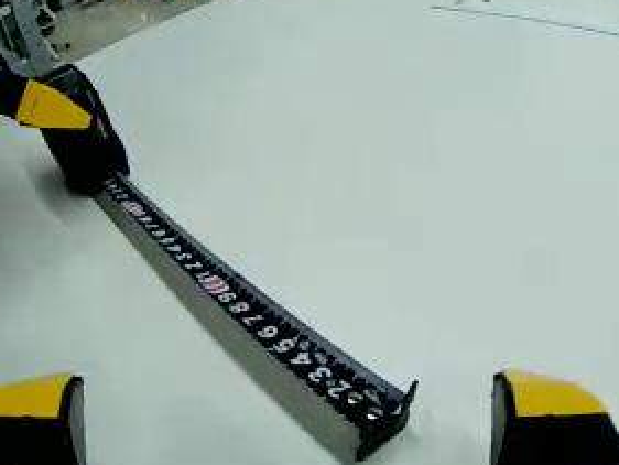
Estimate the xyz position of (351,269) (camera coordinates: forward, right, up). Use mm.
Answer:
(213, 19, -17)

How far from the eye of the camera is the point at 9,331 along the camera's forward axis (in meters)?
0.214

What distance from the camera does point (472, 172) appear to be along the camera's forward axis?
0.815 feet

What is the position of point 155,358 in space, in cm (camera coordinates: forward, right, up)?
(19.2, -6.6, -5.7)

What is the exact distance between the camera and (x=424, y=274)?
20.2cm

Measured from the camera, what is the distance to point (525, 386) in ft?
0.336

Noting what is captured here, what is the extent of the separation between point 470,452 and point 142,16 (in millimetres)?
4610

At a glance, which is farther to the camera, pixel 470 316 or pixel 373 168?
pixel 373 168

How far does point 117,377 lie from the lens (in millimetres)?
186

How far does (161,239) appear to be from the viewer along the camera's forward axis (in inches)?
9.29

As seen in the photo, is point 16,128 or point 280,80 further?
point 16,128

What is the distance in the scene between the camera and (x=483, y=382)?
0.157 m

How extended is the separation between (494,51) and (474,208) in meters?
0.218

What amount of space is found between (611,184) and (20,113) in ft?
1.130

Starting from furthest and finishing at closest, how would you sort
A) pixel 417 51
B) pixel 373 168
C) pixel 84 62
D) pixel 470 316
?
pixel 84 62, pixel 417 51, pixel 373 168, pixel 470 316

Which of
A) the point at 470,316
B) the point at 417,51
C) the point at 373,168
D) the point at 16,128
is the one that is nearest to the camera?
the point at 470,316

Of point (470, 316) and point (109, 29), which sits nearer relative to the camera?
point (470, 316)

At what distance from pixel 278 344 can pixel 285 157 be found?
15.4 cm

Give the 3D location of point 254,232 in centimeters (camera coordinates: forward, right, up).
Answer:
(24.6, -2.9, 0.0)

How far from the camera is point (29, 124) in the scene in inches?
9.71

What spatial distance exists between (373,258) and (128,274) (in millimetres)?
128

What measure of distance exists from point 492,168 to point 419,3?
0.365m

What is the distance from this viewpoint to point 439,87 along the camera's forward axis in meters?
0.332
